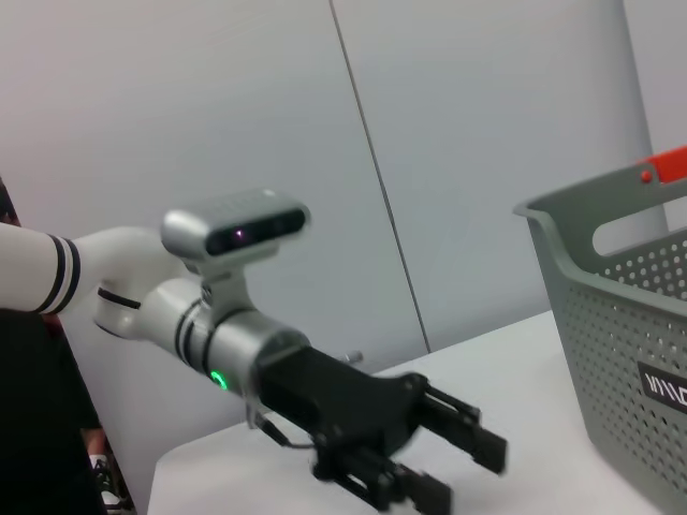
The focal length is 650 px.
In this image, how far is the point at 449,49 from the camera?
77.9cm

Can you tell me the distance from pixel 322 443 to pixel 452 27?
56.9 centimetres

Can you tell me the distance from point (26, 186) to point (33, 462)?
296 millimetres

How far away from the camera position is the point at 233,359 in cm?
44.6

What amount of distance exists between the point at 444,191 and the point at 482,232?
0.073 metres

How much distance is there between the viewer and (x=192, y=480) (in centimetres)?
65.5

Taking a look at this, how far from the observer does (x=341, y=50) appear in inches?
29.78

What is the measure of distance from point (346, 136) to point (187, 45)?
0.203 meters

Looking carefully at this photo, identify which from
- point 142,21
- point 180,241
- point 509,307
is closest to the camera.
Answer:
point 180,241

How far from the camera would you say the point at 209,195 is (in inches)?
29.88

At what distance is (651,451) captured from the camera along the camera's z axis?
388mm

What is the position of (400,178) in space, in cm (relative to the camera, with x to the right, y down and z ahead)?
(6.3, -10.1, 79.7)

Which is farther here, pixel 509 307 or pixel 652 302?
pixel 509 307

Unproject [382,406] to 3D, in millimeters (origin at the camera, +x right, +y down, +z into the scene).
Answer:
(20, 89, 398)

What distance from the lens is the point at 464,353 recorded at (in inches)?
29.81

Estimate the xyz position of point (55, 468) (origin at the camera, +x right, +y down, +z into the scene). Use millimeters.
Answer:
(-315, 222, 702)

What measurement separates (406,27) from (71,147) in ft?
1.320

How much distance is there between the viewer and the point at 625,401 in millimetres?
402

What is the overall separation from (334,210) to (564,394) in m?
0.340

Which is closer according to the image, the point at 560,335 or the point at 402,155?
the point at 560,335

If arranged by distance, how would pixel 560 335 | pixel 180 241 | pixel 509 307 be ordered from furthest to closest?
1. pixel 509 307
2. pixel 560 335
3. pixel 180 241

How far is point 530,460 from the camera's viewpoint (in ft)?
1.670
